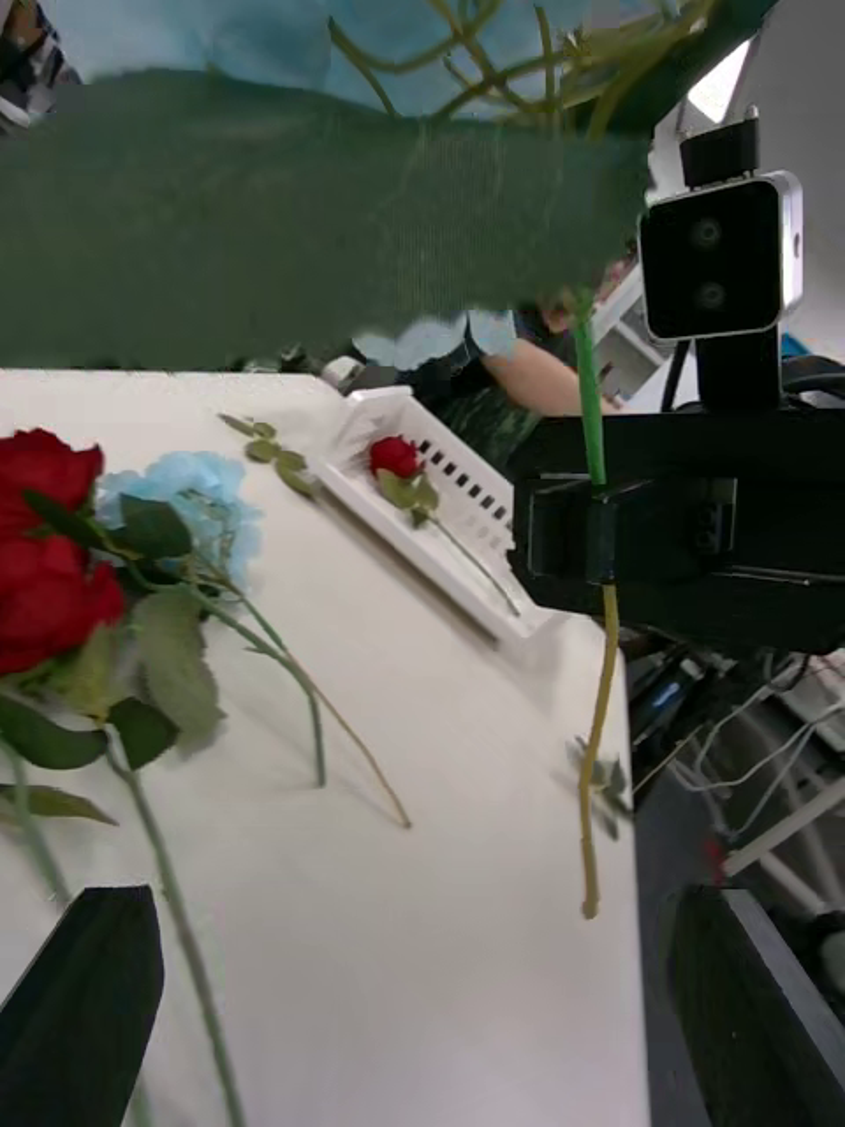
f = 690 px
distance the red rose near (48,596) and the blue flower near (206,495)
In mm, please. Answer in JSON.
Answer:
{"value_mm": 145}
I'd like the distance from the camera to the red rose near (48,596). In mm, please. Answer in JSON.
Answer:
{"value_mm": 339}
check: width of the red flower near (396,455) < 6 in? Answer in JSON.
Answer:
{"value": true}
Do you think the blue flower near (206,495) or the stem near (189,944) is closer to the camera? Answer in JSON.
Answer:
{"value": "stem"}
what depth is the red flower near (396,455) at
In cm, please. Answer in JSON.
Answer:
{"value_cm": 94.1}
